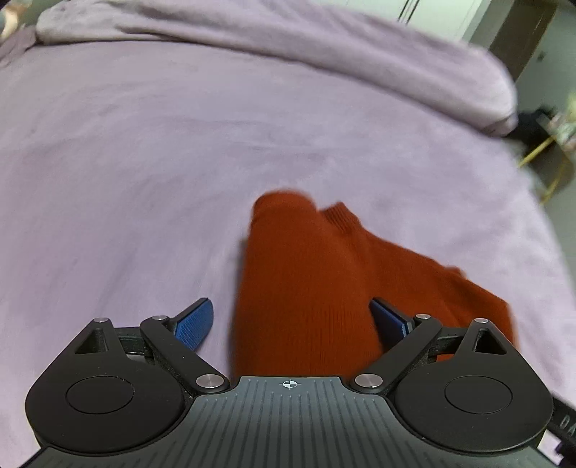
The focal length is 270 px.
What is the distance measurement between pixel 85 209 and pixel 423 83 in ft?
2.066

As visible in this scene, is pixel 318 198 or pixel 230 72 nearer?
pixel 318 198

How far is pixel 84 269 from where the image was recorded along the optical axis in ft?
0.453

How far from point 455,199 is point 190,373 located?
1.184 ft

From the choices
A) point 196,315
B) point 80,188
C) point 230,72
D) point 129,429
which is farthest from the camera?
point 230,72

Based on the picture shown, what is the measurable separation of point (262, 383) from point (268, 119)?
0.291 meters

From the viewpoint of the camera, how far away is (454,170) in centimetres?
36.2

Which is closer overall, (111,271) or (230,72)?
(111,271)

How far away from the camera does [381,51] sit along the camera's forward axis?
45.5cm

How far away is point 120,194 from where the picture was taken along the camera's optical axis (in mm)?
179

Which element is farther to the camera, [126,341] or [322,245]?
[322,245]

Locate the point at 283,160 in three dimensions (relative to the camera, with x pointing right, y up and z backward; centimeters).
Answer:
(-0.6, 7.6, -25.3)

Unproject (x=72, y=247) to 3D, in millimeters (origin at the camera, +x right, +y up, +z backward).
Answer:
(-152, -6, -143)

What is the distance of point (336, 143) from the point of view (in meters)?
0.299

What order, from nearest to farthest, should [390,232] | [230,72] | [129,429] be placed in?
[129,429], [390,232], [230,72]

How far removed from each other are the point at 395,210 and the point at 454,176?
187 millimetres

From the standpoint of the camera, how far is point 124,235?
0.531ft

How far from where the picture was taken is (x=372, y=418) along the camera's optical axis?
0.157 feet

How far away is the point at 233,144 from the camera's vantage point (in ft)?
0.814

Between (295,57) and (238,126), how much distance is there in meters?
0.292

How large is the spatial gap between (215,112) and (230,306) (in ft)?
0.740

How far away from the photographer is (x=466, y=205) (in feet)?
1.020

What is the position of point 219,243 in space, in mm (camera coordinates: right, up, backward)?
(-48, -3, -181)
